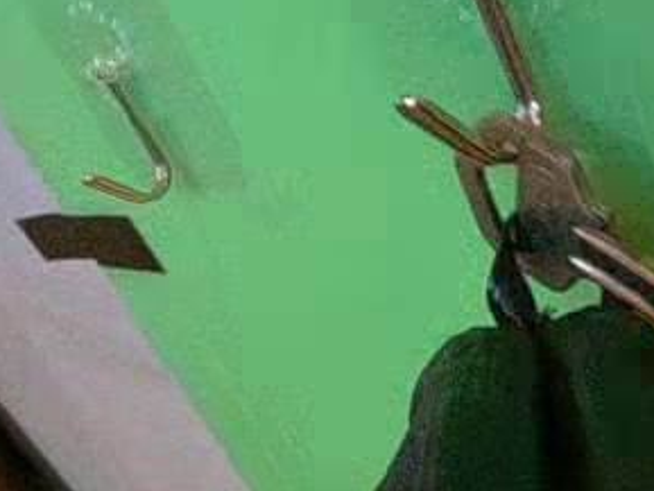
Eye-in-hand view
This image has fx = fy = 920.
**How far away from the viewer does pixel (143, 295) sit, in mm?**
about 257mm

**Work out which of pixel (505, 315) and pixel (324, 73) is closer to the camera.**
pixel (505, 315)

**what is distance of pixel (383, 23) to the camera
(in mm)**
about 114mm

**Give me the depth of pixel (455, 93). (in mm)**
about 110mm

